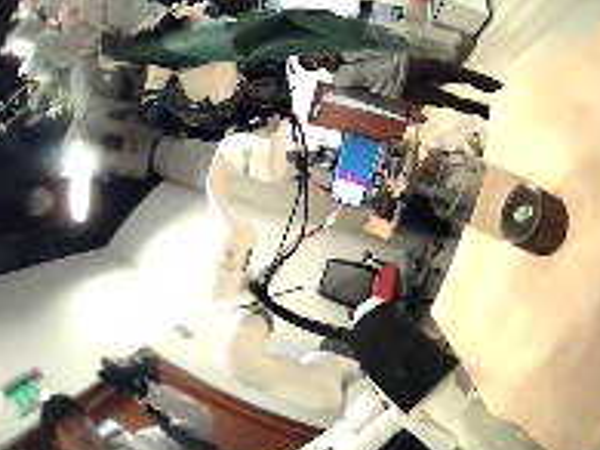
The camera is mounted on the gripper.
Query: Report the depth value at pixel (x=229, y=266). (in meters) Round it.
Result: 0.42
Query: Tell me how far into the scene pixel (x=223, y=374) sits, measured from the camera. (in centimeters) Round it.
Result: 138
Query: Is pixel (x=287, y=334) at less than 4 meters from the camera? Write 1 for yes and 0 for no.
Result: 1
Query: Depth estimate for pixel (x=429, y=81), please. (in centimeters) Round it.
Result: 139
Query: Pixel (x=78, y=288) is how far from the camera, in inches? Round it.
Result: 56
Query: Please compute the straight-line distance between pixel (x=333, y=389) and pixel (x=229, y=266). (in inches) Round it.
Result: 13
